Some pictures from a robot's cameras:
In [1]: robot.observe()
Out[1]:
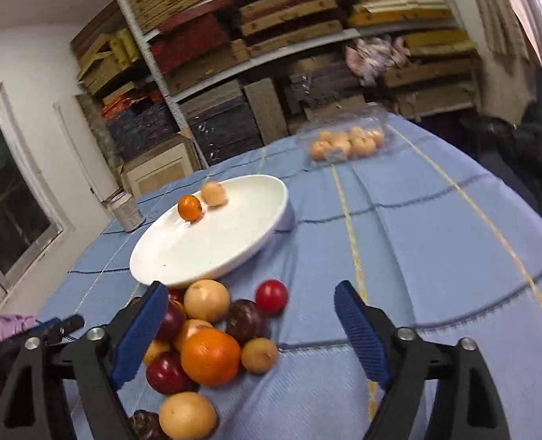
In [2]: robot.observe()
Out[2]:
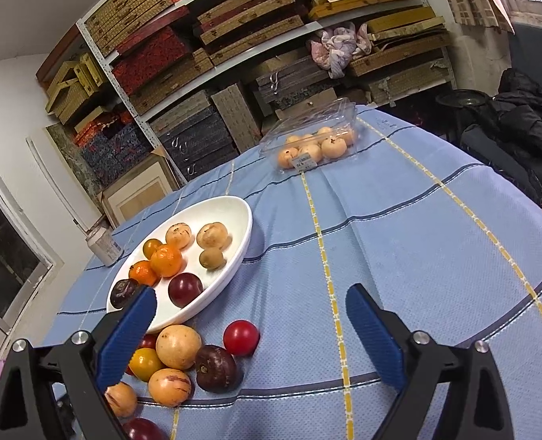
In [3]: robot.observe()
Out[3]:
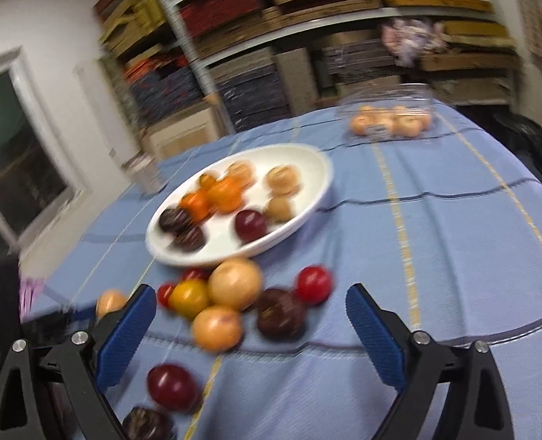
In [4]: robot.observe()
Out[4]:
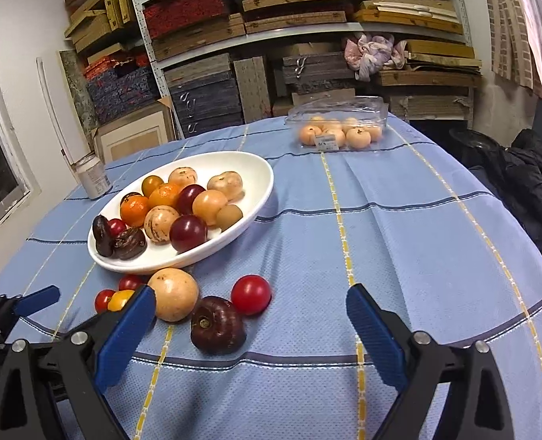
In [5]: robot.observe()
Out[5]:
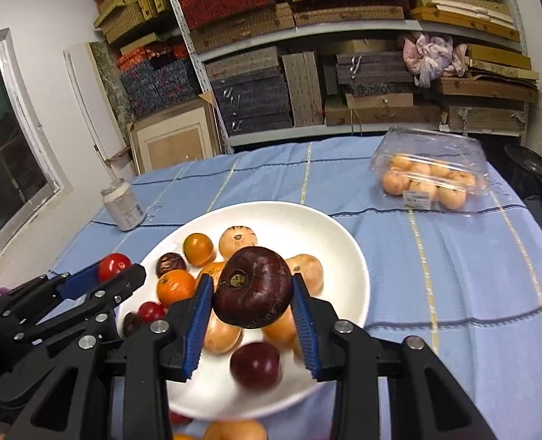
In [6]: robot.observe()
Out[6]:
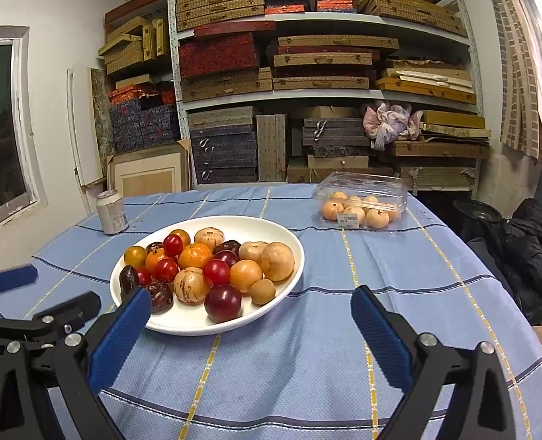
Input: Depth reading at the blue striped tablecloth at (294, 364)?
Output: 19.4 cm
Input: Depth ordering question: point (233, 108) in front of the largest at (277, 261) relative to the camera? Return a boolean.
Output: False
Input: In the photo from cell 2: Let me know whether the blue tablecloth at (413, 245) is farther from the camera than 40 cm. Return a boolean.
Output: False
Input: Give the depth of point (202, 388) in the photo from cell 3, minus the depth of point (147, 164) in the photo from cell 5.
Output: -123.1 cm
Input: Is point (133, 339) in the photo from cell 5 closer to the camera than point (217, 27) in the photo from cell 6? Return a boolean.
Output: True
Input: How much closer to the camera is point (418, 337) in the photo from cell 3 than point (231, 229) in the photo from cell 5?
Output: 21.2 cm
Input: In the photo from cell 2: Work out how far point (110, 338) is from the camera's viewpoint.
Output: 6.4 cm
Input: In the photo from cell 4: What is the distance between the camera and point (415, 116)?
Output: 108.3 cm
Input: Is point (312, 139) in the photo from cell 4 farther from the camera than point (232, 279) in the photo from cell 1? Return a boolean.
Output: True
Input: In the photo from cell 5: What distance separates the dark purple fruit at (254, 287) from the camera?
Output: 10.8 cm
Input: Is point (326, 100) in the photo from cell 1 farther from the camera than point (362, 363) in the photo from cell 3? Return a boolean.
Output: True
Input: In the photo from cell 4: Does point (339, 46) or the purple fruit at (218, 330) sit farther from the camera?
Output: Point (339, 46)
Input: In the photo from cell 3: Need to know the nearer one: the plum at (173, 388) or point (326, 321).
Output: The plum at (173, 388)
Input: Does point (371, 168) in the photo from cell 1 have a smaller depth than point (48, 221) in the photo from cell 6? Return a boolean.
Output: True
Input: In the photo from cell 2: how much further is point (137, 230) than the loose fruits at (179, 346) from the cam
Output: 40.5 cm
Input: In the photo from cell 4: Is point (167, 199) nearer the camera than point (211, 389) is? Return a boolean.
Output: False
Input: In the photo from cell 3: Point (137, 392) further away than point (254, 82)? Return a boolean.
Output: False
